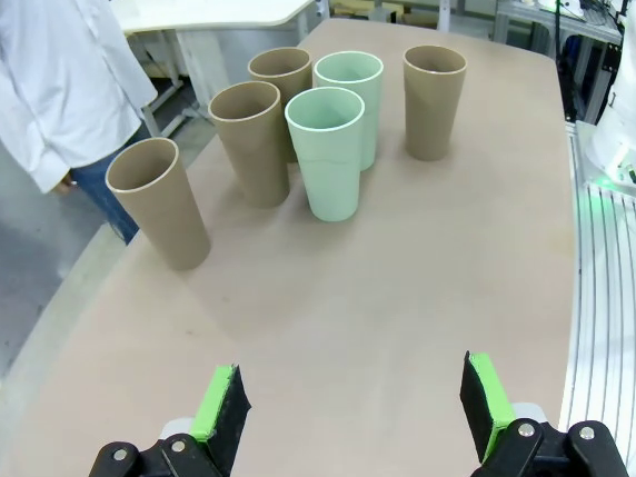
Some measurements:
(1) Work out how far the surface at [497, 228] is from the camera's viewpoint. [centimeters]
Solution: approx. 50.9 cm
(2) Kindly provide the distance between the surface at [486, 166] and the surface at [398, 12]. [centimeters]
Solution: approx. 294.8 cm
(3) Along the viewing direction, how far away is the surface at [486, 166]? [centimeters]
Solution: approx. 58.5 cm
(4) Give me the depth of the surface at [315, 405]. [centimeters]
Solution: approx. 39.1 cm
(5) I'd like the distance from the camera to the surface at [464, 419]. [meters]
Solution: approx. 0.365 m
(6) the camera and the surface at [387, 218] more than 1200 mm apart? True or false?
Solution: false
